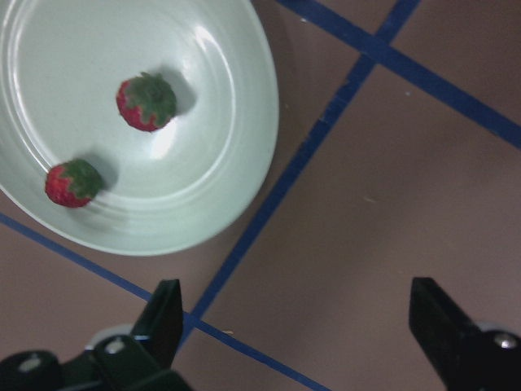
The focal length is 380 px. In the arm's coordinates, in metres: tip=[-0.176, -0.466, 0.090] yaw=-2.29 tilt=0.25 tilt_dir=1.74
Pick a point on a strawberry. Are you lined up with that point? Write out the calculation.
Strawberry: pixel (145, 98)
Going straight down, the gripper lands at: (310, 200)
Offset right in the picture ≈ -0.088 m
Offset up in the picture ≈ 0.067 m
Picture right, in the arm's axes = (cos(yaw), sin(yaw)) = (cos(-2.29), sin(-2.29)) = (-0.659, -0.752)
Picture up, in the arm's axes = (-sin(yaw), cos(yaw)) = (0.752, -0.659)
Move = offset right × picture right + offset up × picture up = -0.088 × (-0.659, -0.752) + 0.067 × (0.752, -0.659) = (0.108, 0.022) m
New position = tip + move = (-0.176, -0.466) + (0.108, 0.022) = (-0.068, -0.444) m
Distance to move = √(0.108² + 0.022²) = 0.110 m
Lined up (within 0.02 m)? 0.110 ≥ 0.02, so no
